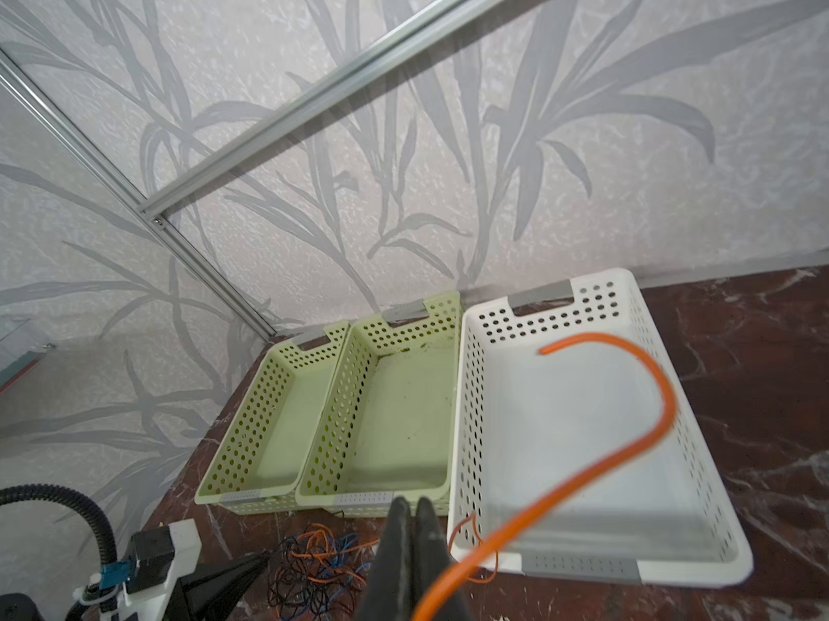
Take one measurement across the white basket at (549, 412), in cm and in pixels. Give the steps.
Real size ~ 30.4 cm
Edges: (598, 580), (616, 269)
Apparent size = sqrt((616 - 598)**2 + (580 - 269)**2) = 312 px
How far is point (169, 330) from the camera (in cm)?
79.9
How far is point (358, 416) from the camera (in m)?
0.569
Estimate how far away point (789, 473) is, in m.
0.294
